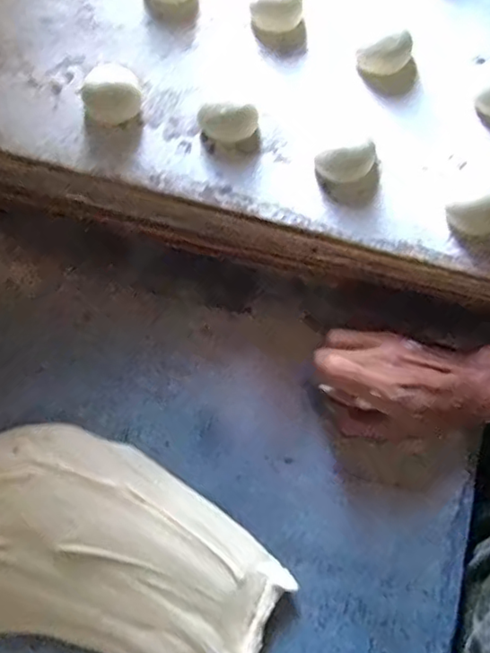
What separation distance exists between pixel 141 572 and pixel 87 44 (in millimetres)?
402

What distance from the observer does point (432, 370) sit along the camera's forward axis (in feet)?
1.471

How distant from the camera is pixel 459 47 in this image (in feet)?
1.535

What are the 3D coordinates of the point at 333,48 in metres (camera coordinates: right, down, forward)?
(0.069, -0.220, 0.462)

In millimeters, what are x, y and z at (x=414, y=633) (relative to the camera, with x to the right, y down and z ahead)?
(122, 222, 459)

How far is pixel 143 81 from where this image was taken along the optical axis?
1.483ft

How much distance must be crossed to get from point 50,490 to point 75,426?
5.4cm

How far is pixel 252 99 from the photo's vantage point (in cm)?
45.0

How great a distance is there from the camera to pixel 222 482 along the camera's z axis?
476 millimetres

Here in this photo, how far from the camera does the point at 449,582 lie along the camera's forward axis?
46.9 cm

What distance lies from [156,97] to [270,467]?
30.1 centimetres

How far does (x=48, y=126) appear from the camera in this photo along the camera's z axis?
44.0cm

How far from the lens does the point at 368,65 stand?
44.8 cm

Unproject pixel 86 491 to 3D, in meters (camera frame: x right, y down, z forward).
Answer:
(-0.118, 0.121, 0.447)

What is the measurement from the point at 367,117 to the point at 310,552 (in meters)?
0.335

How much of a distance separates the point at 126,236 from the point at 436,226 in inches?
9.80

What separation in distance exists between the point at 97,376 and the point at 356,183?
25.7 cm

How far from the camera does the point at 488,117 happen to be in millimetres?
447
